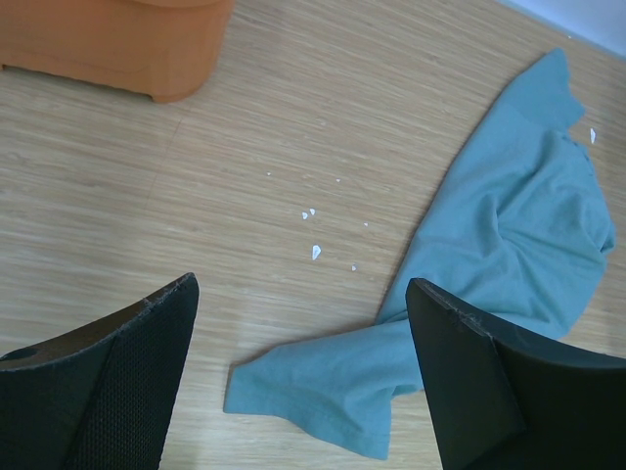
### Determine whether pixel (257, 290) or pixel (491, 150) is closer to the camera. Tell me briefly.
That's pixel (257, 290).

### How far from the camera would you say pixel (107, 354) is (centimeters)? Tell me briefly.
Depth: 8.1cm.

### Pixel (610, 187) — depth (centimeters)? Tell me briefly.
The depth is 61.0cm.

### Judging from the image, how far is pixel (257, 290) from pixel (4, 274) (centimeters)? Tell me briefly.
Estimated: 21.4cm.

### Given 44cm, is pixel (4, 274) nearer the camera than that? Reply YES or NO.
YES

